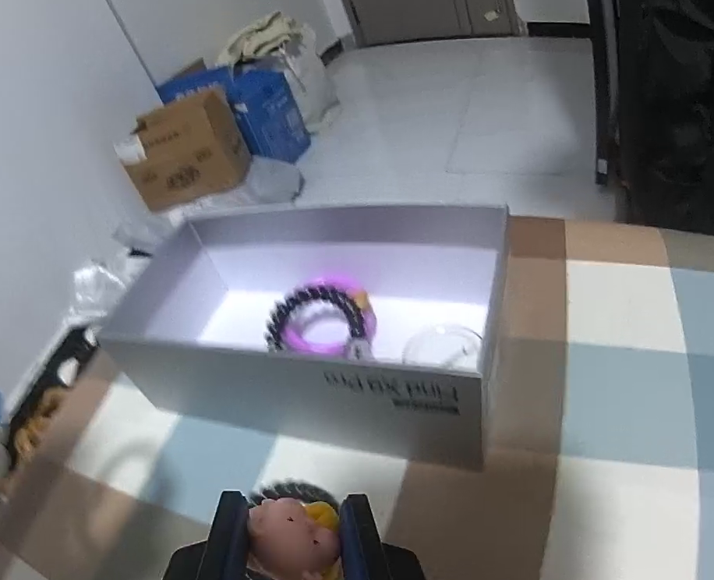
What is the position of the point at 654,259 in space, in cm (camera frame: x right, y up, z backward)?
(17.2, 2.5, -24.1)

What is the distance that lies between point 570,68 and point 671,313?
1.827m

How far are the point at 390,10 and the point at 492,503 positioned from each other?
2541 mm

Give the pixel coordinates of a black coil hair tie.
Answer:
(284, 491)

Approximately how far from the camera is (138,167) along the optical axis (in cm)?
105.7

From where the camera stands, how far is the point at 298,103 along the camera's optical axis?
4.668 ft

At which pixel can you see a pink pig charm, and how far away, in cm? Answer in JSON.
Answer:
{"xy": [288, 536], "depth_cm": 9.7}

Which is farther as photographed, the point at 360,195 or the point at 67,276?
the point at 360,195

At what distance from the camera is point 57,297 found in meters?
0.962

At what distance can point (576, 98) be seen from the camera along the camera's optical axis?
55.27 inches

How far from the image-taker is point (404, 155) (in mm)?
1307

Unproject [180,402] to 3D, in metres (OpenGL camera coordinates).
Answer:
(-0.089, -0.056, -0.227)

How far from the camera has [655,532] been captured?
0.456 feet

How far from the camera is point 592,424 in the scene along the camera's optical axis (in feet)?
0.594

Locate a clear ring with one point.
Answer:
(443, 341)

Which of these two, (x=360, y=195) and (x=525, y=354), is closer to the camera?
(x=525, y=354)

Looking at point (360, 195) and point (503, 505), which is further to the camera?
point (360, 195)

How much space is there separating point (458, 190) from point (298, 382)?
101.7cm

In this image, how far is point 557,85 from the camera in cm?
151.3

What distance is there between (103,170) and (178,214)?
242 millimetres
